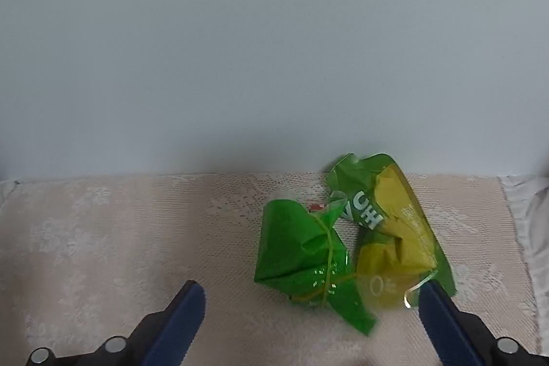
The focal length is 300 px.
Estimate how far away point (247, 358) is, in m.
0.16
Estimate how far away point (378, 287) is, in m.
0.17
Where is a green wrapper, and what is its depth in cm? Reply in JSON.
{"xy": [305, 262], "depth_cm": 15.1}
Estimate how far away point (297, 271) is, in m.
0.15
